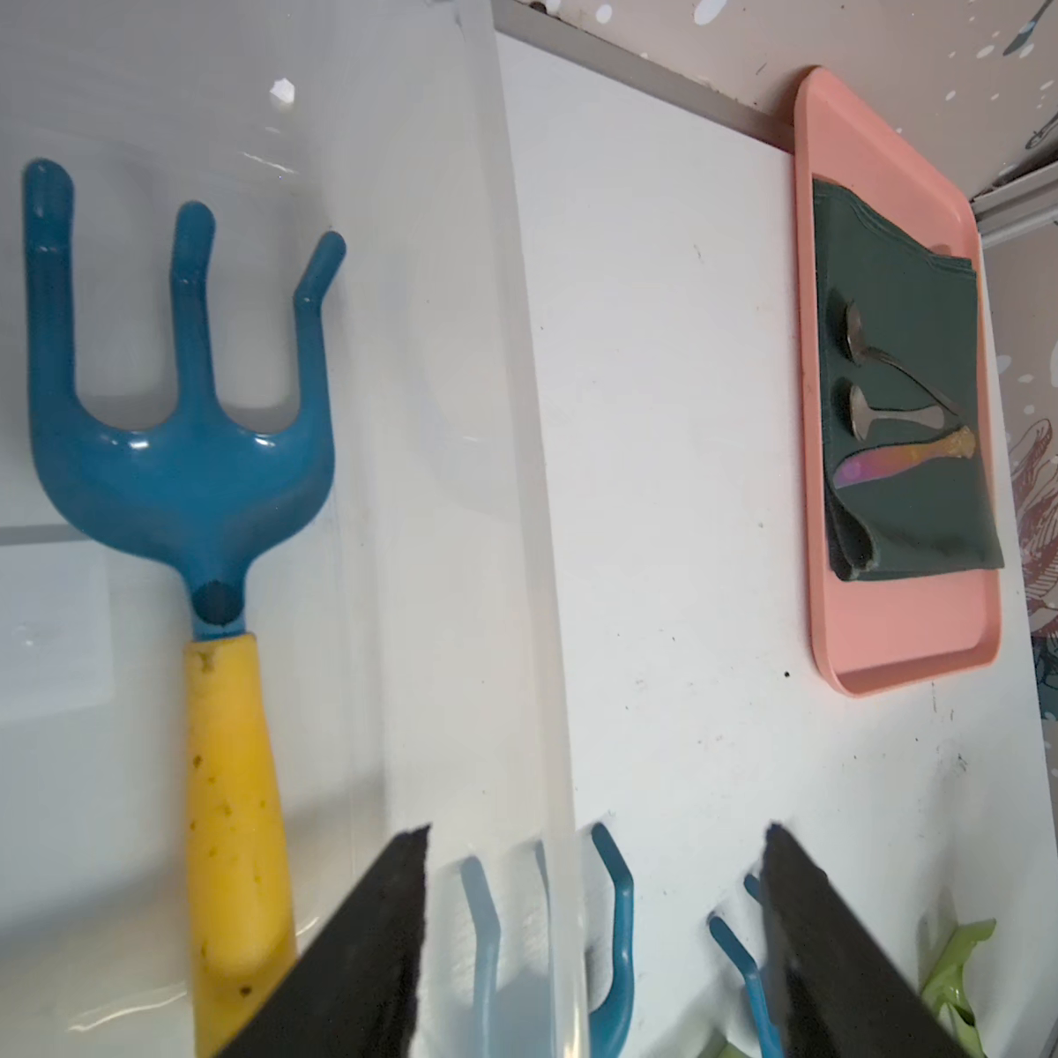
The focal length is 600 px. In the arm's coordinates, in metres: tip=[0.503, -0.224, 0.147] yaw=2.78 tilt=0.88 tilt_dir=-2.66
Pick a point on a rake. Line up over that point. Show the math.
Rake: at (187, 478)
Where the gripper would land: (349, 730)
Error right in the picture ≈ -0.051 m
Error up in the picture ≈ 0.070 m
Picture right, in the arm's axes = (cos(yaw), sin(yaw)) = (cos(2.78), sin(2.78)) = (-0.935, 0.354)
Picture up, in the arm's axes = (-sin(yaw), cos(yaw)) = (-0.354, -0.935)
Move = error right × picture right + error up × picture up = -0.051 × (-0.935, 0.354) + 0.070 × (-0.354, -0.935) = (0.023, -0.084) m
Goal = tip + move = (0.503, -0.224) + (0.023, -0.084) = (0.526, -0.308) m
Distance to move = √(0.023² + (-0.084)²) = 0.087 m
Lined up before moving (within 0.02 m)? 0.087 ≥ 0.02, so no
